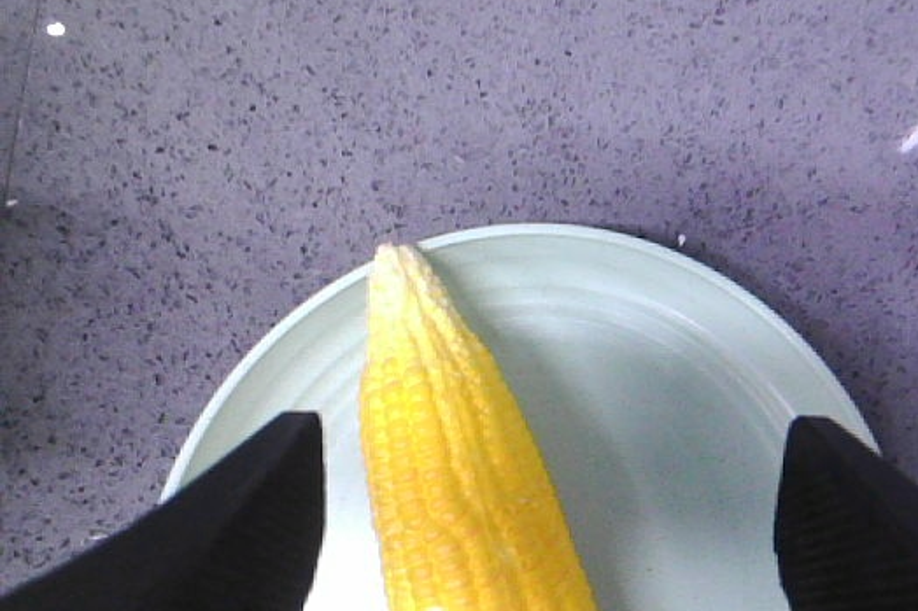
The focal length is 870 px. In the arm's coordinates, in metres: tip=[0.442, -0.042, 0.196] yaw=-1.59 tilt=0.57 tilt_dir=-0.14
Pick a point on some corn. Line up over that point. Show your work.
Corn: at (493, 604)
Spot straight below the gripper: (523, 462)
Error right in the image ≈ -0.006 m
Error up in the image ≈ -0.031 m
Image right, in the arm's axes = (cos(yaw), sin(yaw)) = (cos(-1.59), sin(-1.59)) = (-0.019, -1.000)
Image up, in the arm's axes = (-sin(yaw), cos(yaw)) = (1.000, -0.019)
Move = error right × image right + error up × image up = -0.006 × (-0.019, -1.000) + (-0.031) × (1.000, -0.019) = (-0.031, 0.007) m
Target = tip + move = (0.442, -0.042) + (-0.031, 0.007) = (0.411, -0.035) m
Length of the move = √((-0.031)² + 0.007²) = 0.032 m
Lined up already (within 0.02 m)? 0.032 ≥ 0.02, so no
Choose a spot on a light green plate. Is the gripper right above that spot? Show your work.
Light green plate: at (659, 384)
Spot straight below the gripper: (523, 462)
Error right in the image ≈ 0.040 m
Error up in the image ≈ 0.021 m
Image right, in the arm's axes = (cos(yaw), sin(yaw)) = (cos(-1.59), sin(-1.59)) = (-0.019, -1.000)
Image up, in the arm's axes = (-sin(yaw), cos(yaw)) = (1.000, -0.019)
Move = error right × image right + error up × image up = 0.040 × (-0.019, -1.000) + 0.021 × (1.000, -0.019) = (0.020, -0.040) m
Target = tip + move = (0.442, -0.042) + (0.020, -0.040) = (0.462, -0.082) m
Length of the move = √(0.020² + (-0.040)²) = 0.045 m
Lined up (within 0.02 m)? 0.045 ≥ 0.02, so no
